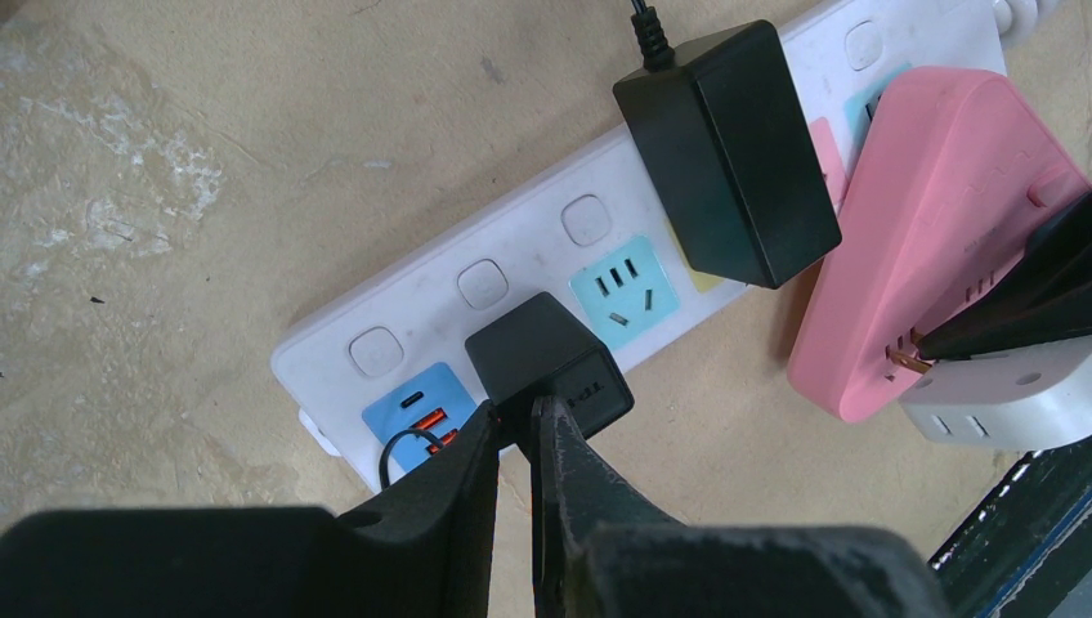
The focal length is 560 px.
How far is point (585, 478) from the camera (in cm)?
8.7
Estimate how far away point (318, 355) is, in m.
0.178
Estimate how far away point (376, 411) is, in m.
0.186
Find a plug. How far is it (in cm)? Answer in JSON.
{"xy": [707, 103], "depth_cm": 14.5}
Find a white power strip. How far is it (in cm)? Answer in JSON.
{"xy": [1006, 399], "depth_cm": 15.3}
